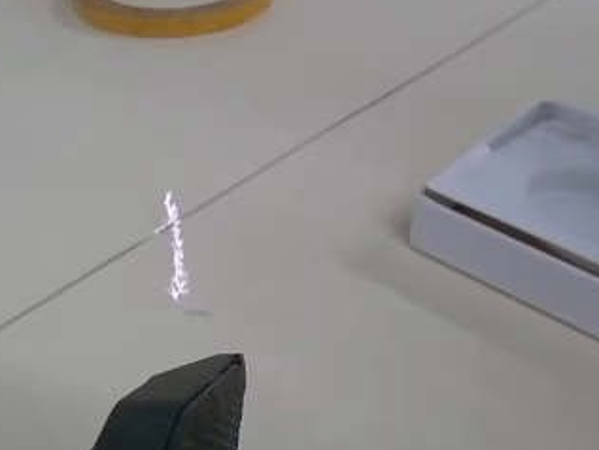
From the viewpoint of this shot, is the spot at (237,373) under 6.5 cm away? No.
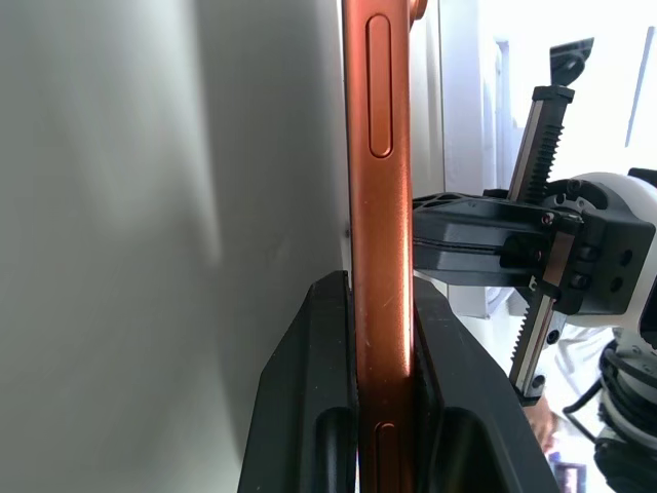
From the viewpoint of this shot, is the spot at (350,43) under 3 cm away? No.
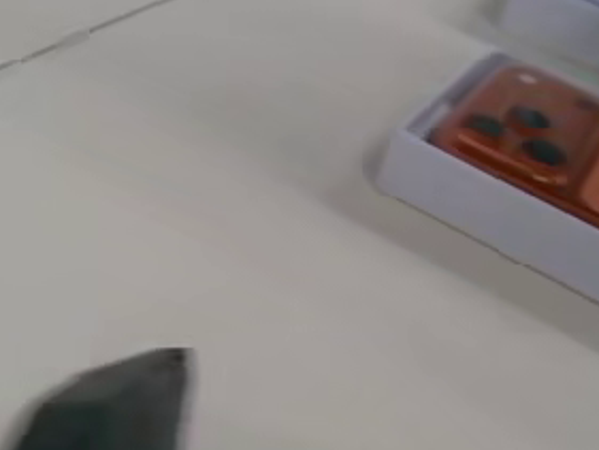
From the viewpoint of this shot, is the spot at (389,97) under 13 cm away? No.
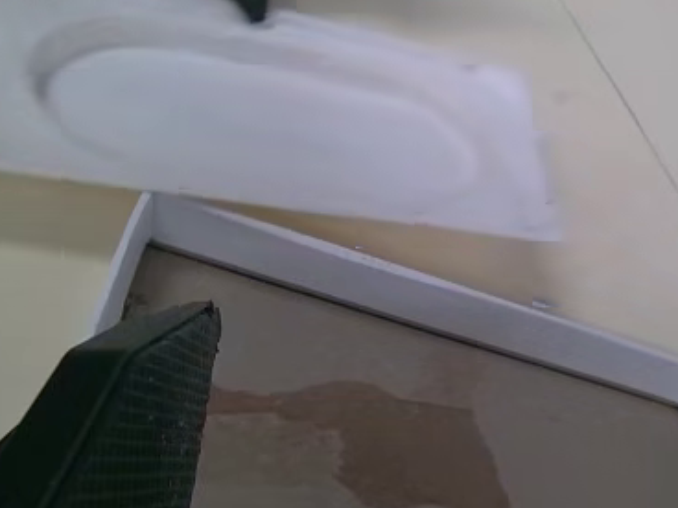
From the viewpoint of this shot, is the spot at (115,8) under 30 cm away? Yes.
